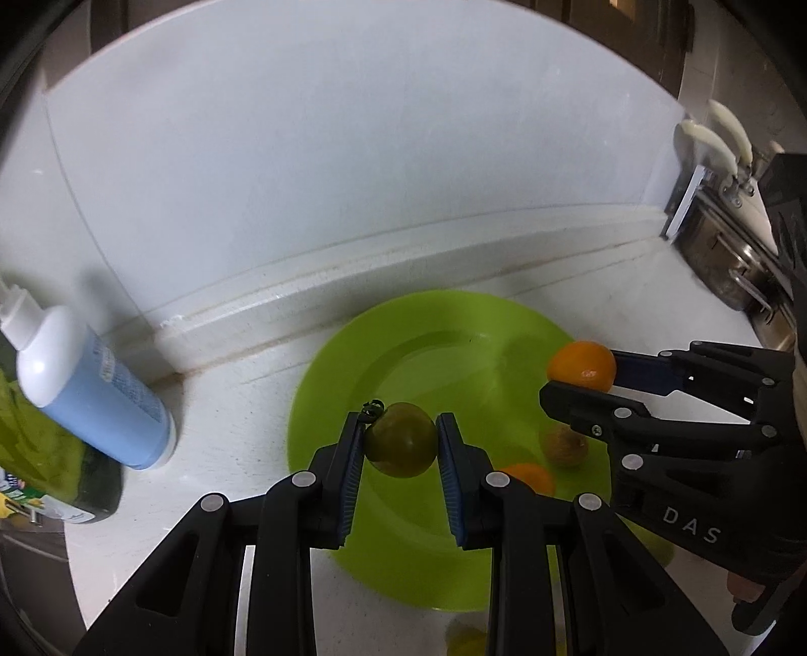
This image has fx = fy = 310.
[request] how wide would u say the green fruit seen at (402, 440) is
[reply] ~24 millimetres
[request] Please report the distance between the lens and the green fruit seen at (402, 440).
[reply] ~98 millimetres
